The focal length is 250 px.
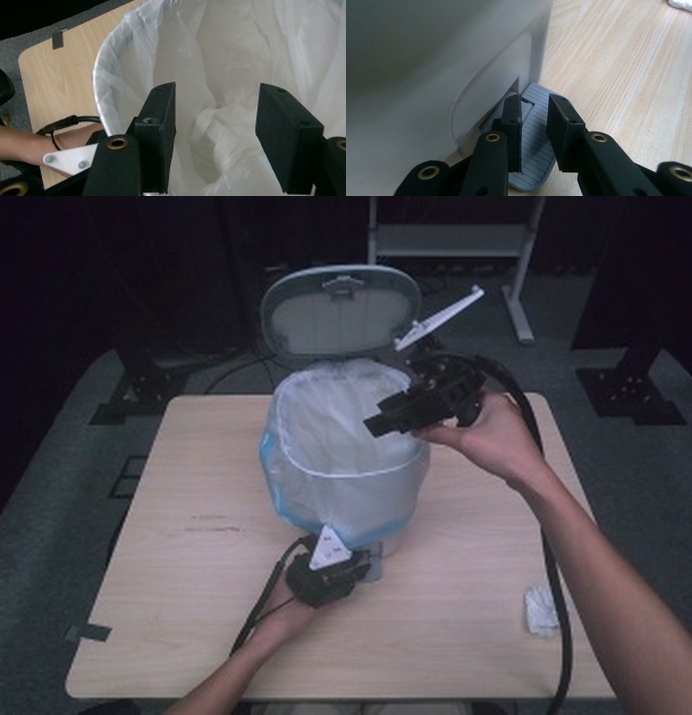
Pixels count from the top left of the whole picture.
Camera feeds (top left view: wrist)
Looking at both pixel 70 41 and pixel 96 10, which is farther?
pixel 96 10

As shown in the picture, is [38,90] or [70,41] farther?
[70,41]

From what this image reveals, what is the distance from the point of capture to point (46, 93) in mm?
474

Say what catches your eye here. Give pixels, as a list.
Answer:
- clear plastic bag [246, 32]

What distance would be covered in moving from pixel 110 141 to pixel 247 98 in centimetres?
32.0

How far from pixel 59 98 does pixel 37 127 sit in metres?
0.059

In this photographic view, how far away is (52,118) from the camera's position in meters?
0.449

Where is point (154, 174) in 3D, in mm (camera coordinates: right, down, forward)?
(-5, 24, 78)

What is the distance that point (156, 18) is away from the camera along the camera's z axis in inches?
7.58

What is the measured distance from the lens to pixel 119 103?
6.79 inches

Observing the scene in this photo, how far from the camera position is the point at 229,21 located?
253 mm

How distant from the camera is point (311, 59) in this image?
222 millimetres

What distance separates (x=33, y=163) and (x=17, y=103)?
1.056 metres

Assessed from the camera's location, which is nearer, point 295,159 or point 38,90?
point 295,159

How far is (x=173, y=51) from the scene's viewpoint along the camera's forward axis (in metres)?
0.231

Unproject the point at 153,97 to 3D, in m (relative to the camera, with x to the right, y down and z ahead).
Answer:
(-0.007, -0.001, 0.092)

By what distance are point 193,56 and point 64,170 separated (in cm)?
16.0

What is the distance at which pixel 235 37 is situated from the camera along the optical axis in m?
0.284
